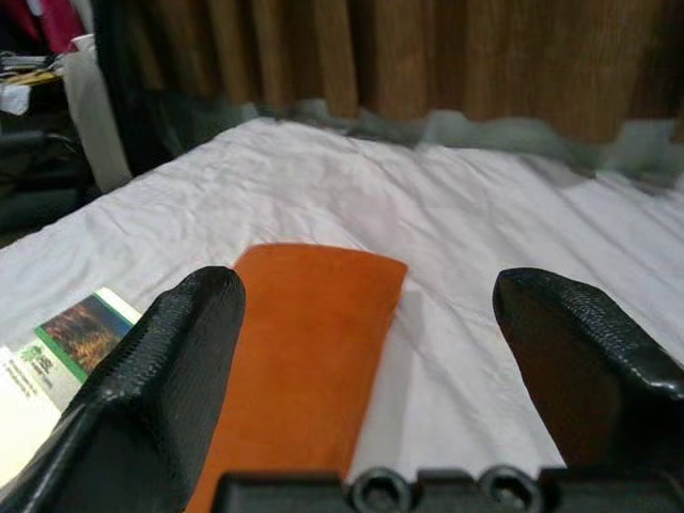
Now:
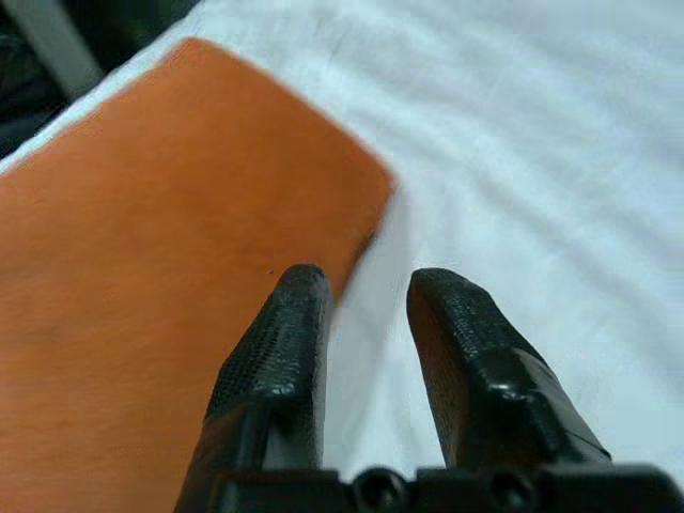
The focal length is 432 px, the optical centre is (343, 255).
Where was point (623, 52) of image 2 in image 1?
[559, 251]
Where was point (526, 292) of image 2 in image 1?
[448, 450]
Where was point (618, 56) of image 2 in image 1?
[555, 253]
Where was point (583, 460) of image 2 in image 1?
on the gripper
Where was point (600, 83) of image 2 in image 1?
hidden
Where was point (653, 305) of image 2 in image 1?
hidden
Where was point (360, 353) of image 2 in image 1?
hidden
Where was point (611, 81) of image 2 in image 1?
hidden
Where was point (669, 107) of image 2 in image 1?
hidden
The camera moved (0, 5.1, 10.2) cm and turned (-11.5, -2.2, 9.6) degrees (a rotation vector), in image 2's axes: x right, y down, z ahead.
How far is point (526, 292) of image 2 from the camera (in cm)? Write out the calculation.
In image 1: (448, 450)
Lens distortion: small
Corrected for the turn = (448, 450) rotated by (11.5, 2.2, -9.6) degrees = (481, 335)
Disparity in x = 481 - 526 = -45 px
Pixels from centre = 481 - 343 = 138 px
Depth = (focal length * move right - pixels from centre * move ahead) / disparity = (432 * 0 - 138 * 10.2) / (-45) = (0 - 1407.6) / (-45) = -1407.6 / (-45) = 31.3 cm
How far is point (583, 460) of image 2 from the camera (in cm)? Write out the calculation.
In image 1: it moves with the camera, so can't triangulate
Estimated depth ~ 6.8 cm
